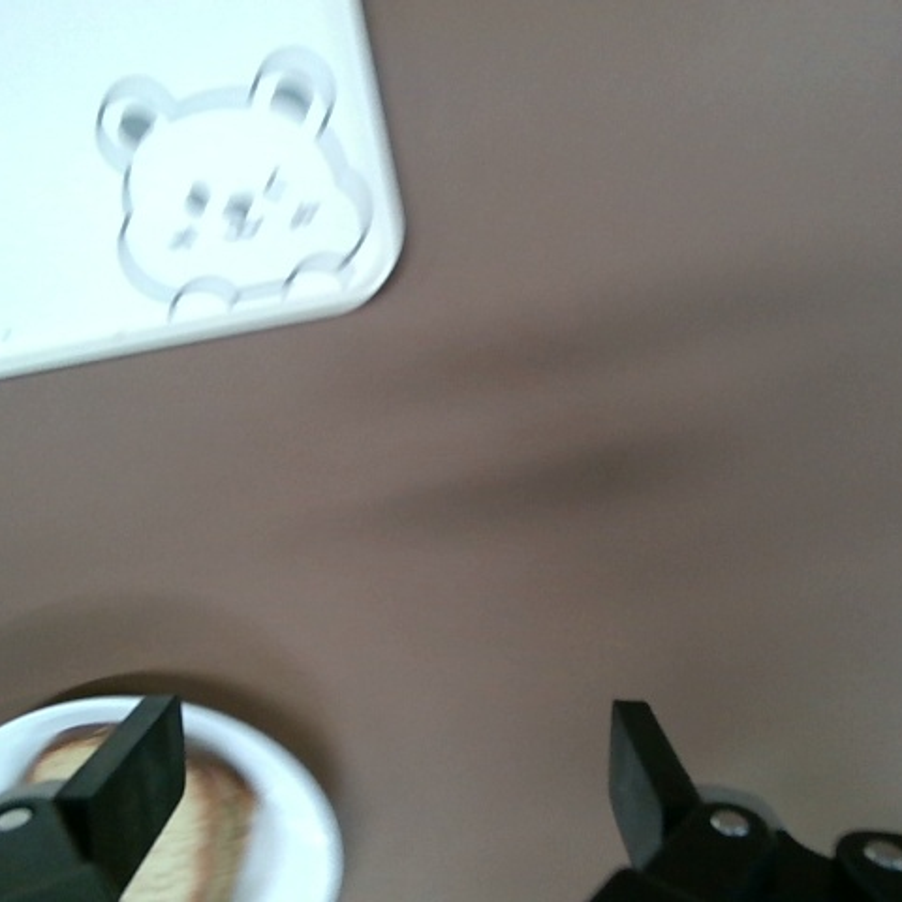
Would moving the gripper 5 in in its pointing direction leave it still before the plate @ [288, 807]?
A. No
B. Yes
B.
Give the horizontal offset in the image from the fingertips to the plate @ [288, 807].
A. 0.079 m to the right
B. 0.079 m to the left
B.
